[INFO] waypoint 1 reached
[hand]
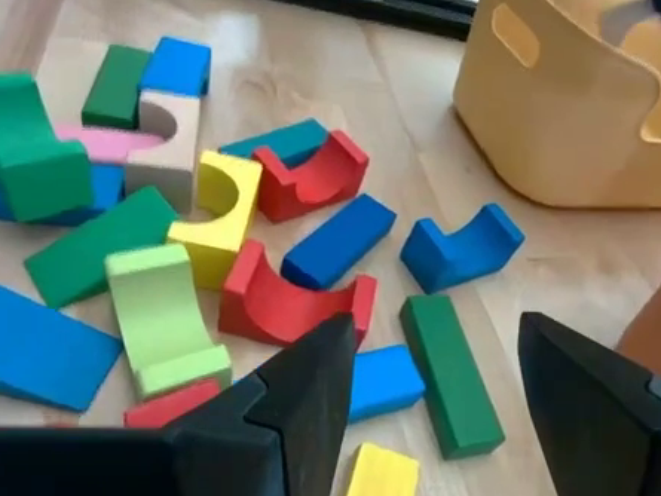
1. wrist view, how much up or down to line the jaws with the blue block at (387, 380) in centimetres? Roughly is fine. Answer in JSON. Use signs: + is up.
{"up_cm": -7}
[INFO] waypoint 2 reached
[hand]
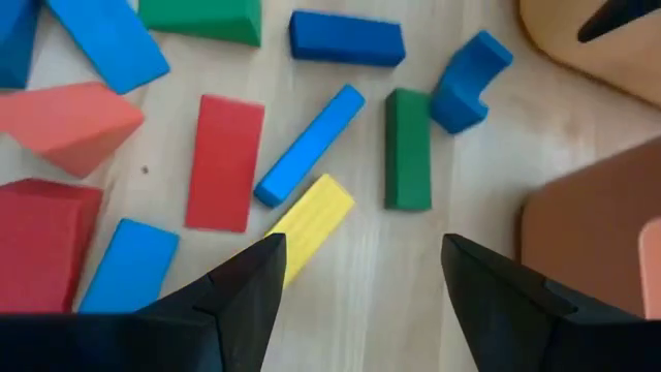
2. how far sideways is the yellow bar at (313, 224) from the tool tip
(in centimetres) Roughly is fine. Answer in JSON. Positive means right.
{"right_cm": -2}
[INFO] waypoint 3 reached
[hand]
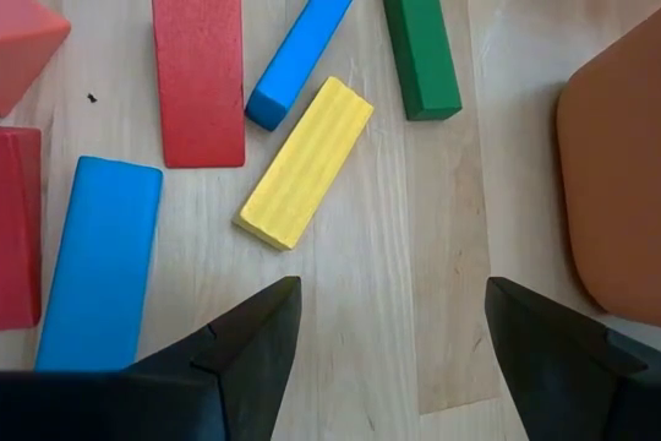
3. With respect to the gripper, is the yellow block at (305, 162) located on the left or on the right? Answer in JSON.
{"answer": "left"}
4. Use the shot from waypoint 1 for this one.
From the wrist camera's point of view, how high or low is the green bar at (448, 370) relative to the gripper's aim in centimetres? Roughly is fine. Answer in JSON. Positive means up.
{"up_cm": -7}
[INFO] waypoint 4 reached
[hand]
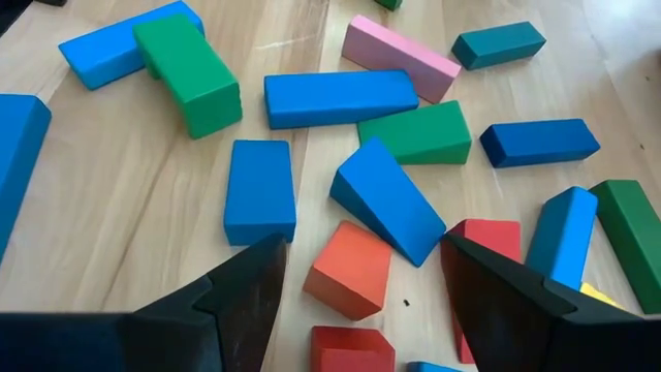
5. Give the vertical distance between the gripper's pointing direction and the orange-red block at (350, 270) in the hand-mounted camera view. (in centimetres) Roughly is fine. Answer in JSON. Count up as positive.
{"up_cm": -2}
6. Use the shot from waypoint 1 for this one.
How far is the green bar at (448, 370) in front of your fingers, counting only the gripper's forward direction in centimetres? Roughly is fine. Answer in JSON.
{"answer_cm": 8}
